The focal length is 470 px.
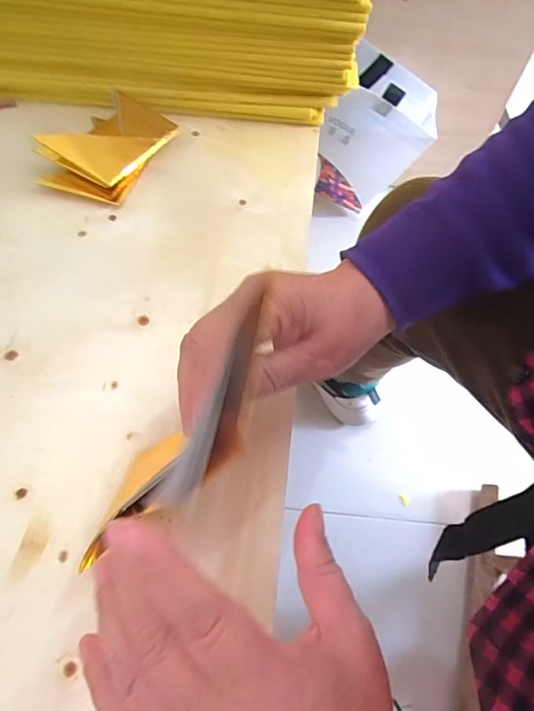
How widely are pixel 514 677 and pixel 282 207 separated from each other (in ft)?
1.194

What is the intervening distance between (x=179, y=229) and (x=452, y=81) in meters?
0.752

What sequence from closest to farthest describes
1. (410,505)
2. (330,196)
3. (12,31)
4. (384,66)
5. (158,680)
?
(158,680)
(12,31)
(410,505)
(384,66)
(330,196)

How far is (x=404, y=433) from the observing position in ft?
2.391

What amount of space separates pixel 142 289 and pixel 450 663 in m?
0.593

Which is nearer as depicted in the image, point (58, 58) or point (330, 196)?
point (58, 58)

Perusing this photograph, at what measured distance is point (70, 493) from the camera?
11.04 inches

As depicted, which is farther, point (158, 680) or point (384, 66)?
point (384, 66)

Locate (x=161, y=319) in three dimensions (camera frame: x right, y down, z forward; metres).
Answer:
(-0.078, -0.027, 0.344)

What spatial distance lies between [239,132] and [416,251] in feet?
0.908

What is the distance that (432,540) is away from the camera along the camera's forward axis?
668 mm

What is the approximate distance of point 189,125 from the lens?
0.449 meters

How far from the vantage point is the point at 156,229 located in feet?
1.238

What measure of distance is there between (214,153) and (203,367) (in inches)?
11.27

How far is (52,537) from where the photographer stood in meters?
0.268

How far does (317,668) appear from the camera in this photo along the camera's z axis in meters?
0.172

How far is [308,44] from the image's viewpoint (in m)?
0.408

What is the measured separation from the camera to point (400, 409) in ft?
2.388

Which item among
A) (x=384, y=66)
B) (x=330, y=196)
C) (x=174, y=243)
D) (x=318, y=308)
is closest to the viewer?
(x=318, y=308)

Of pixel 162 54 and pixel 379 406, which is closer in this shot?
pixel 162 54

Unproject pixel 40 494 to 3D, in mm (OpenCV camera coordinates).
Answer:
(-136, 83, 279)

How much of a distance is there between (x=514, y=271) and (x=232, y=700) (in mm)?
257

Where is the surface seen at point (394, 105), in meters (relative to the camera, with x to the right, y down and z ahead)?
(0.206, -0.407, 0.757)
